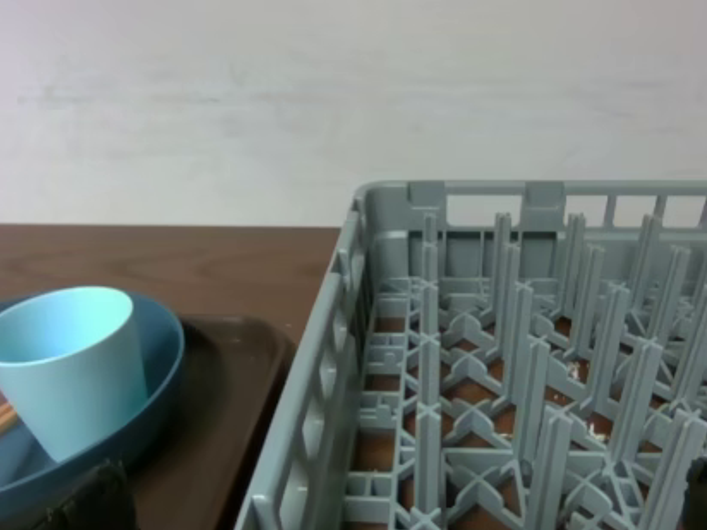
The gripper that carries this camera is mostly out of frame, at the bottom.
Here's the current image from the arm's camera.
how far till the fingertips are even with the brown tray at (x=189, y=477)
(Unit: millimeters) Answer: 177
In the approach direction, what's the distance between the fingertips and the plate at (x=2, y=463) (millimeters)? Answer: 180
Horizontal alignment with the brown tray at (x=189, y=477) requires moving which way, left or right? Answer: left
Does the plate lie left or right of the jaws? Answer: left
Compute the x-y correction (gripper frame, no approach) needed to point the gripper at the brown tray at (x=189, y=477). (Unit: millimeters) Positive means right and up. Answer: (-120, -151)
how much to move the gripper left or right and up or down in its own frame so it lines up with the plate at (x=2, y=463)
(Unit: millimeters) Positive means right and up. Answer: (-230, -145)
